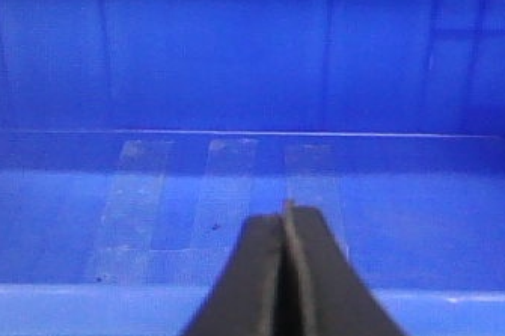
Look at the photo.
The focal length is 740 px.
Give the depth of the box at (x=244, y=309) relative to the camera. Report lengths in cm. Return JSON.
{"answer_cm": 8.5}
How far must the arm move sideways so the gripper is aligned with the box at (x=244, y=309) in cm? Return JSON. Count left as positive.
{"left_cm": 0.5}
